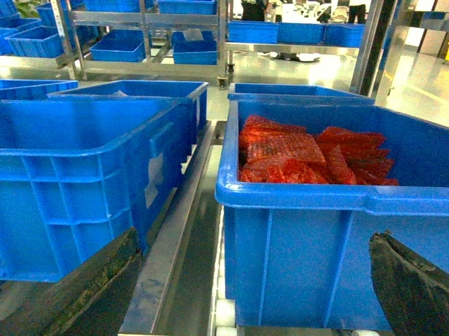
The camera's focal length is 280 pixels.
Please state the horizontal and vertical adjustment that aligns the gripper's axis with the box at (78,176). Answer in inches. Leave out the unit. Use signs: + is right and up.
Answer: (-6.1, -2.7)
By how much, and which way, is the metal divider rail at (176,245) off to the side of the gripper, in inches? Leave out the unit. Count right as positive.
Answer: -3.3
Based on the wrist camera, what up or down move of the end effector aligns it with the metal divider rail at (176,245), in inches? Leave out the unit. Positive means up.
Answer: -8.1
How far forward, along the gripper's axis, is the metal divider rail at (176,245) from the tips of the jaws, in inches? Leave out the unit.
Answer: 8.0
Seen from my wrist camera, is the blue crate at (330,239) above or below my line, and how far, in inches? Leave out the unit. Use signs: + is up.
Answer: -3.8
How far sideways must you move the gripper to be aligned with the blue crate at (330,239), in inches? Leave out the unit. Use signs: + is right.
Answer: 2.9
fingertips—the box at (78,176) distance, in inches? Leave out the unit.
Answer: 9.0
